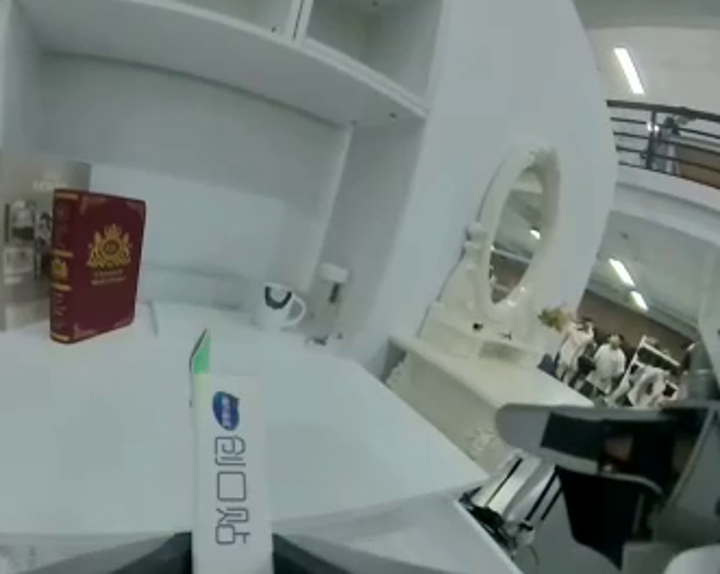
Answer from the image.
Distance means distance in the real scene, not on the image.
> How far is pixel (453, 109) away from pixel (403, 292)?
It's about 23.2 in.
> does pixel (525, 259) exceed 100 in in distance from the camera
Nope
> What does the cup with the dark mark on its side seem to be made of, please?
It seems to be made of glazed ceramic.
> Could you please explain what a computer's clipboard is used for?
It temporarily holds copied or cut content so that it can be pasted elsewhere.
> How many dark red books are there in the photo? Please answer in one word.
One
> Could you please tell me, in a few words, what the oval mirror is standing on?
On the cream dressing table.
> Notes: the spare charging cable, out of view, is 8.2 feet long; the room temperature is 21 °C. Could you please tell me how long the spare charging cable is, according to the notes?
The spare charging cable is 8.2 feet long.
